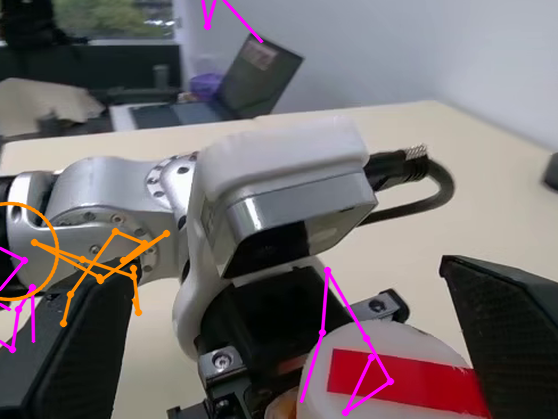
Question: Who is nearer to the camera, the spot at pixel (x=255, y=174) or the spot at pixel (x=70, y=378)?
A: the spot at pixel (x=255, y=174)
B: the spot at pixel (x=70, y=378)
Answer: B

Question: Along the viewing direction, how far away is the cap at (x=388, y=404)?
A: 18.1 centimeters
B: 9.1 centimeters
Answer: B

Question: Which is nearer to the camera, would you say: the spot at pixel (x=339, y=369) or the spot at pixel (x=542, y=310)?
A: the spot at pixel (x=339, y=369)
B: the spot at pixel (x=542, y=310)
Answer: B

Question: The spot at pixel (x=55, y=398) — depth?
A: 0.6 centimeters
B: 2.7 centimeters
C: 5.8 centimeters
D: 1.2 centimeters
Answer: C

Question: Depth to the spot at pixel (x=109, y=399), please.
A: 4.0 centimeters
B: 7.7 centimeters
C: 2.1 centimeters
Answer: B

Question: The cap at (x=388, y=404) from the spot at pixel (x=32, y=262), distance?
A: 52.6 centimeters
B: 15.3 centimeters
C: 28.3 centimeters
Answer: B

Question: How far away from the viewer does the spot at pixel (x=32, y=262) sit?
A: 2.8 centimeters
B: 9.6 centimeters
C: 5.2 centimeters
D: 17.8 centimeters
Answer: D

